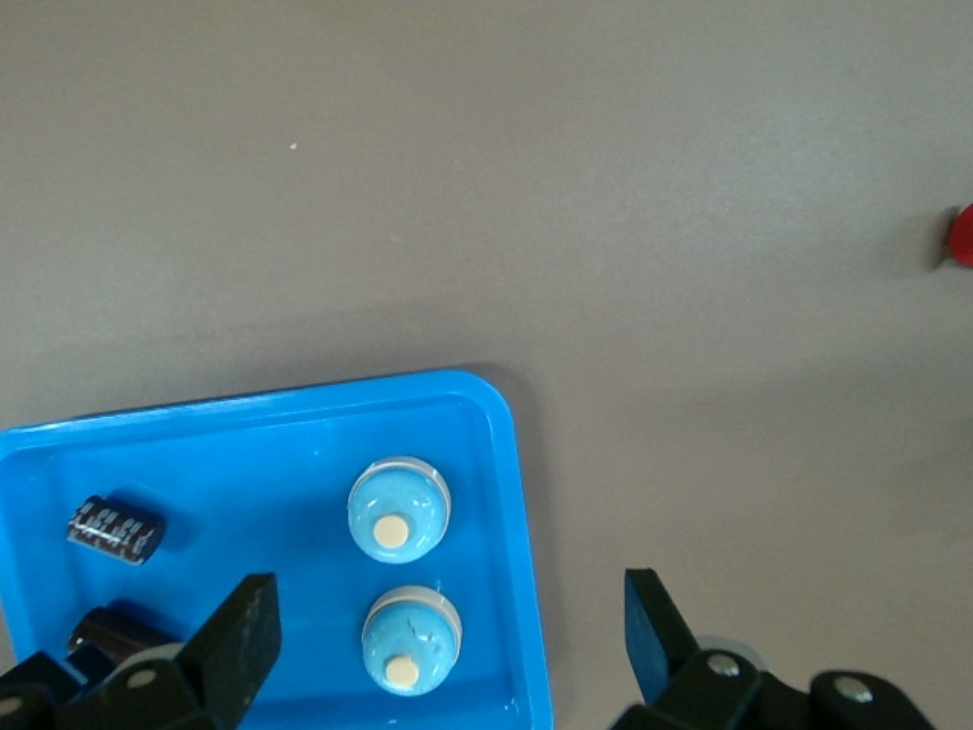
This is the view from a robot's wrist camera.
| L/R offset from the fingertips to the blue tray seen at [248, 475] | Left: 5.6 in. |
| axial distance tip to the blue tray | 8.3 in. |
